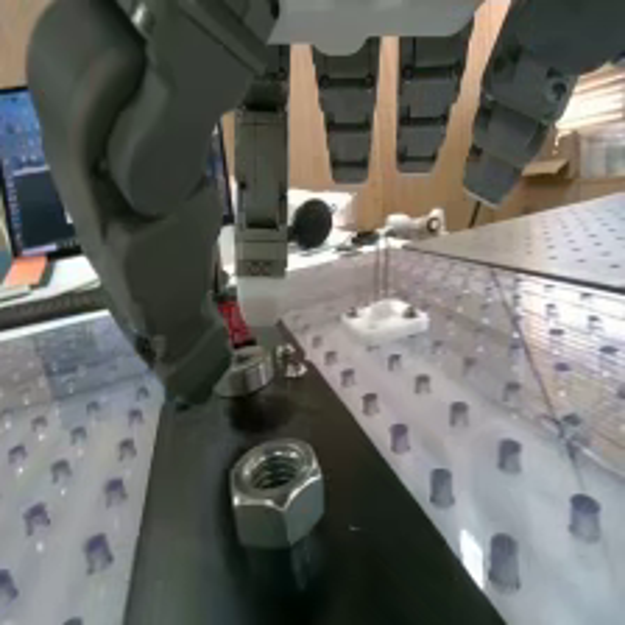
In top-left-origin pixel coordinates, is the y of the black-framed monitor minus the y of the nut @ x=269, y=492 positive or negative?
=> negative
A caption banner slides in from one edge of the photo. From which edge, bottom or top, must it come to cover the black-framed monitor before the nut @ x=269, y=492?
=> top
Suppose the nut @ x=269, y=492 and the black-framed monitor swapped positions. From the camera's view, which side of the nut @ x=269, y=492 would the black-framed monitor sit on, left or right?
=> right
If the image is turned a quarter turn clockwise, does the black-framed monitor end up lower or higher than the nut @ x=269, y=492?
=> higher
